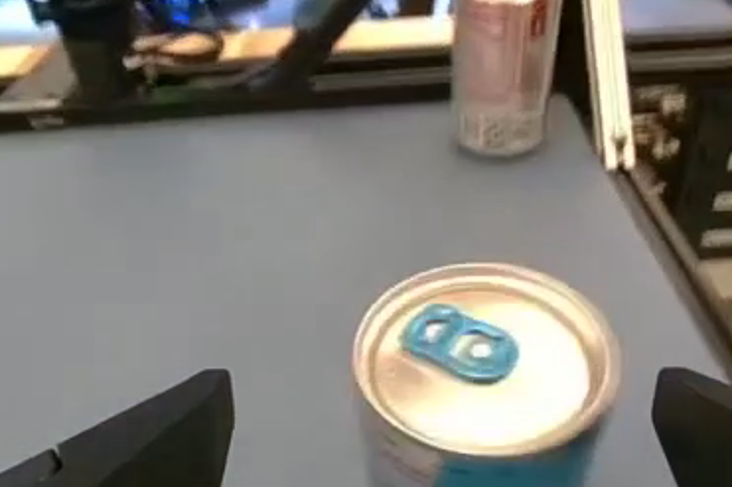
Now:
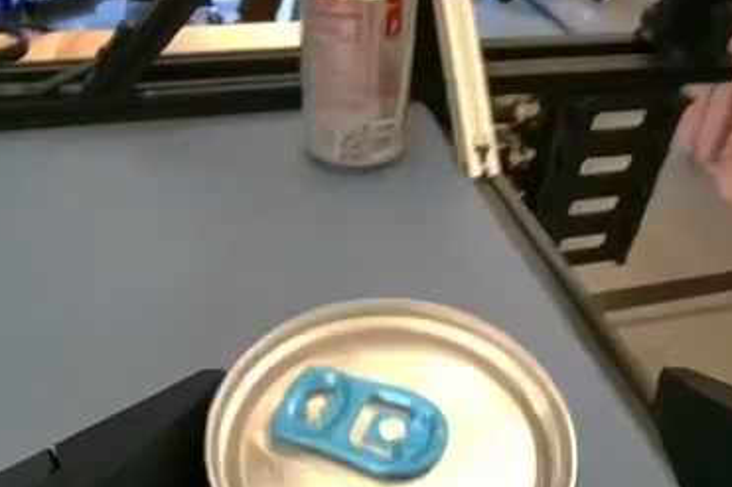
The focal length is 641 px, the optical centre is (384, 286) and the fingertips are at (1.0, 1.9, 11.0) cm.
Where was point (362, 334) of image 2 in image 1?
[473, 288]
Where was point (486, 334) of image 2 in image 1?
[561, 291]
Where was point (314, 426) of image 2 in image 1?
[428, 342]
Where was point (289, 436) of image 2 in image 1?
[410, 346]
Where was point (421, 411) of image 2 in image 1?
[503, 341]
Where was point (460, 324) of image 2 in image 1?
[543, 284]
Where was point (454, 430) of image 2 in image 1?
[523, 356]
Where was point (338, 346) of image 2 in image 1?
[456, 294]
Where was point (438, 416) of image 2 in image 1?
[514, 346]
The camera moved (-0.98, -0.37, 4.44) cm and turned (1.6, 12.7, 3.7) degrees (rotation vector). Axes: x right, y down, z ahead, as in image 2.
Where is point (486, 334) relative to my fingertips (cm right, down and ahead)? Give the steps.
Match in image 1: (561, 291)
Lens distortion: small
Without the rotation = (561, 291) rotated by (-1.6, -12.7, -3.7) degrees = (415, 302)
Disparity in x = 415 − 486 = -71 px
Pixels from centre = 415 − 384 = 31 px
Depth = (focal length × move right − pixels from centre × move ahead) / disparity = (641 × (-0.98) − 31 × 4.44) / (-71) = (-628.18 − 137.64) / (-71) = -765.82 / (-71) = 10.8 cm
Right of the camera = (x − centre x) × depth / focal length = (486 − 384) × 10.8 / 641 = 1.7 cm
Down from the camera = (y − centre y) × depth / focal length = (334 − 286) × 10.8 / 641 = 0.8 cm
From the fingertips = (right, down, depth) − fingertips = (1.7, 0.8, 10.8) − (1.0, 1.9, 11.0) = (0.7, -1.1, -0.2) cm
Would closing now pinch that exact spot? maybe
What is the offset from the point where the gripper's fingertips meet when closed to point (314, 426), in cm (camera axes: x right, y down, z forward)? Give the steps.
Match in image 1: (428, 342)
Lens distortion: small
Without the rotation = (428, 342) rotated by (-1.6, -12.7, -3.7) degrees = (289, 362)
Disparity in y = 362 − 426 = -64 px
Pixels from centre = 362 − 286 = 76 px
Depth = (focal length × move down − pixels from centre × move ahead) / disparity = (641 × (-0.37) − 76 × 4.44) / (-64) = (-237.17 − 337.44) / (-64) = -574.61 / (-64) = 9.0 cm
Right of the camera = (x − centre x) × depth / focal length = (314 − 384) × 9.0 / 641 = -1.0 cm
Down from the camera = (y − centre y) × depth / focal length = (426 − 286) × 9.0 / 641 = 2.0 cm
From the fingertips = (right, down, depth) − fingertips = (-1.0, 2.0, 9.0) − (1.0, 1.9, 11.0) = (-2.0, 0.1, -2.0) cm
Would closing now pinch that exact spot? yes
